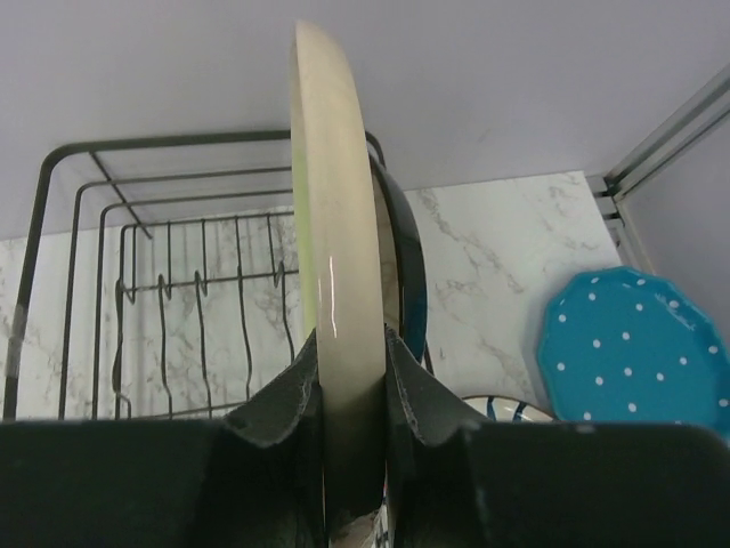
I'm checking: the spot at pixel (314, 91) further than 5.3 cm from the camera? yes
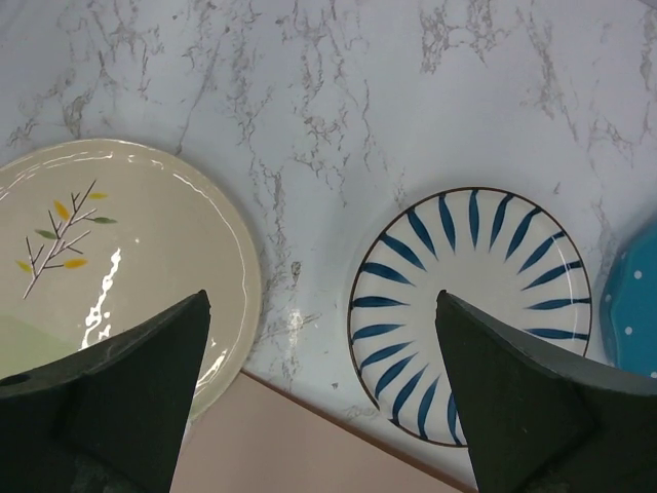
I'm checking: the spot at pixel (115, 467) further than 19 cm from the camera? no
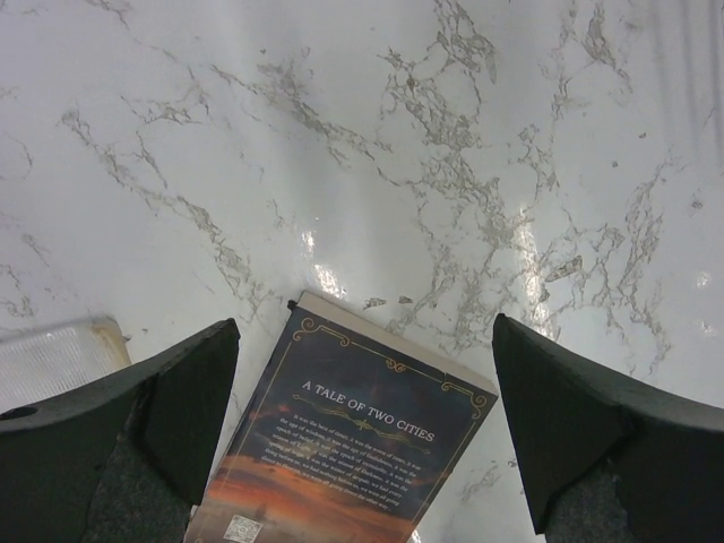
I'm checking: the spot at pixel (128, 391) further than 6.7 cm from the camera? yes
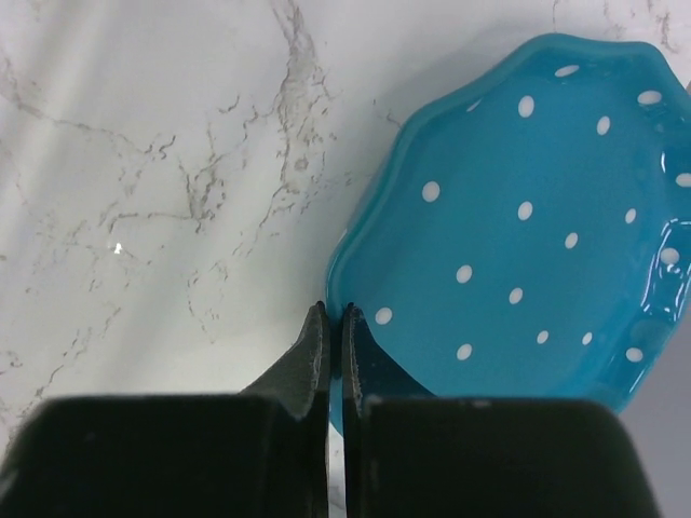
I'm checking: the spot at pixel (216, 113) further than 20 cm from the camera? no
